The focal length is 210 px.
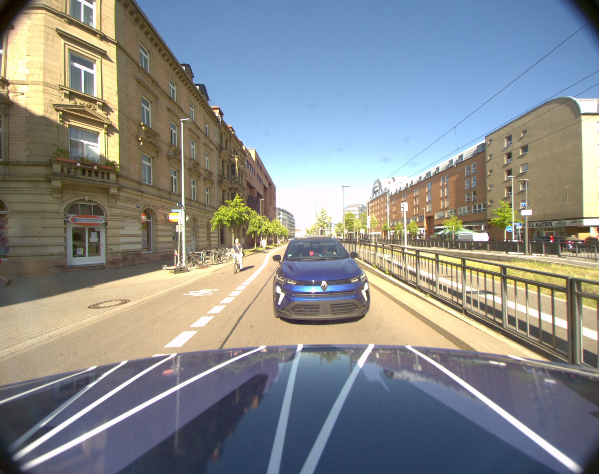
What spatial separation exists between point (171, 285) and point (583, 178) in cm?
4340

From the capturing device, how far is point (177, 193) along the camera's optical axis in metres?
17.7

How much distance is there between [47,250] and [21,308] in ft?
20.6

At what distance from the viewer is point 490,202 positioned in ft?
124

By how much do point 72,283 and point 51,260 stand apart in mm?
2938

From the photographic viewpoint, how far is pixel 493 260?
12.7m

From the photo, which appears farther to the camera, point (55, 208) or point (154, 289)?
point (55, 208)

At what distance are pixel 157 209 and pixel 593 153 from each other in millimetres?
47011

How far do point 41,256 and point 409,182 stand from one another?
7682 cm

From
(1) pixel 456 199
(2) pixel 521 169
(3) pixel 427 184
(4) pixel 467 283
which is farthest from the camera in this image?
(3) pixel 427 184

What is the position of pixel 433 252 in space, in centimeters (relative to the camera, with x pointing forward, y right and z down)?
(1856, 1172, 114)

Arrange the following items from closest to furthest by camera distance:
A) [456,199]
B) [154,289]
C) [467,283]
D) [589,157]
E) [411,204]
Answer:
[467,283], [154,289], [589,157], [456,199], [411,204]

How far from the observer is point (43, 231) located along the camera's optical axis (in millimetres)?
9924

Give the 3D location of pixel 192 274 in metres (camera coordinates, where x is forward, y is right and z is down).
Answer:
(10.75, -5.53, 1.78)

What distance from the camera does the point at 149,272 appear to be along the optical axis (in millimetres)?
11121

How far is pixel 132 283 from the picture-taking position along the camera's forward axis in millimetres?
8720

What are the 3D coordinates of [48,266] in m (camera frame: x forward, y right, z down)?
(9.92, -11.91, 1.30)

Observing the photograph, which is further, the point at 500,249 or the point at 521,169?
the point at 521,169

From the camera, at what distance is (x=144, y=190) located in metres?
13.8

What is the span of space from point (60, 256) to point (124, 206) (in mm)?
3675

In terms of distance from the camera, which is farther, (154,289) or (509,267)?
(509,267)

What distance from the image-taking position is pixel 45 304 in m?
6.05

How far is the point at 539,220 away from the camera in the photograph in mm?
30973
